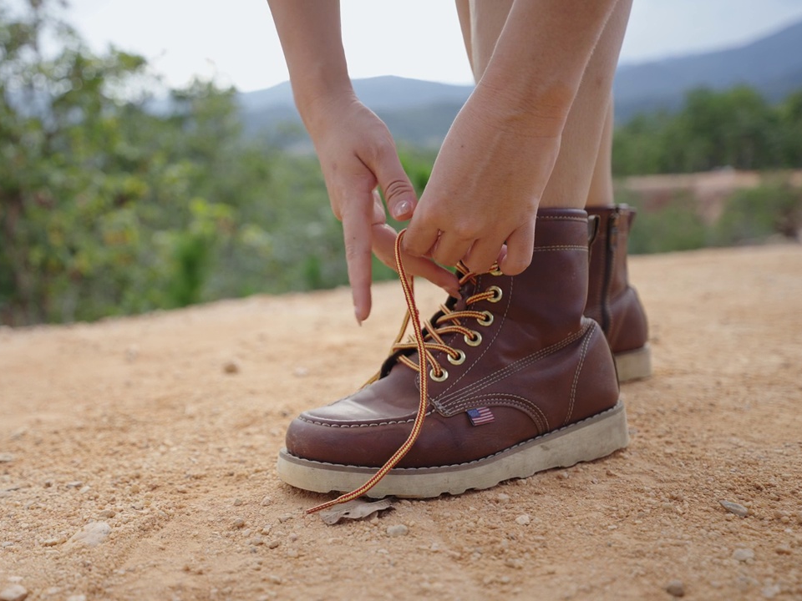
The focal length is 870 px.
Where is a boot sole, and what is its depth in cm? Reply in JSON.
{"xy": [469, 474], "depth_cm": 67.6}
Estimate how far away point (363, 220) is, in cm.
73.4
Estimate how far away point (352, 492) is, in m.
0.67
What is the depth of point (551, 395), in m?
0.71
